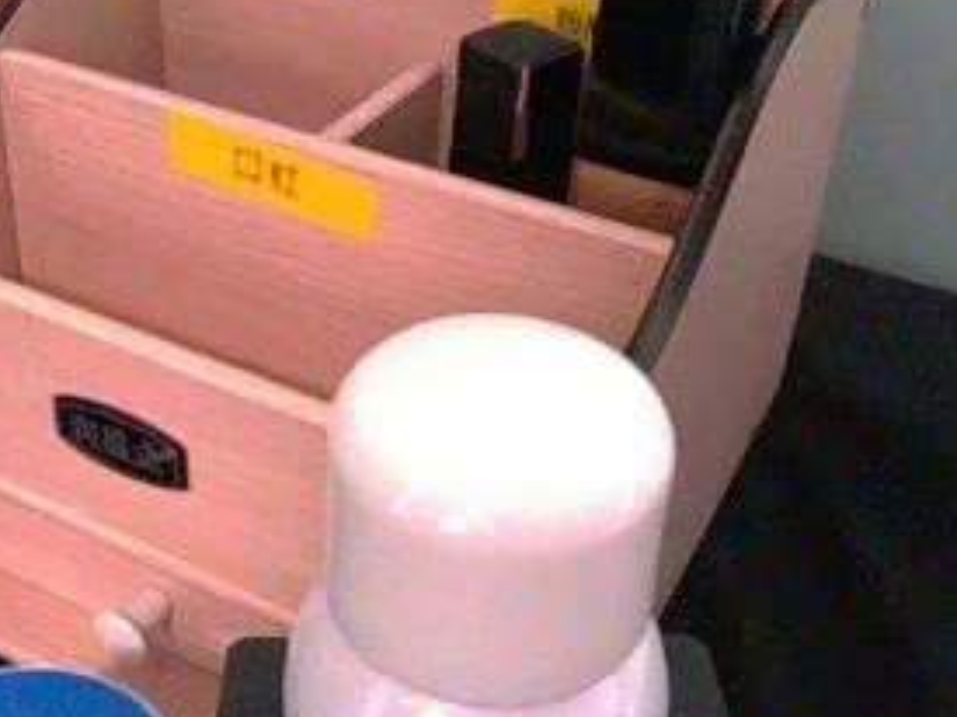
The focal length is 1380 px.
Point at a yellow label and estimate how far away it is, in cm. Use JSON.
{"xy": [238, 161], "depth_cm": 28.1}
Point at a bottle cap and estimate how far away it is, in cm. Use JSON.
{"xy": [499, 440], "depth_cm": 12.0}
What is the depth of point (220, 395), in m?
0.23
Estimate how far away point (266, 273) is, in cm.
29.1
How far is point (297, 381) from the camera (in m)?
0.30
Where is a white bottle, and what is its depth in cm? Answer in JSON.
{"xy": [475, 666], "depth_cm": 12.4}
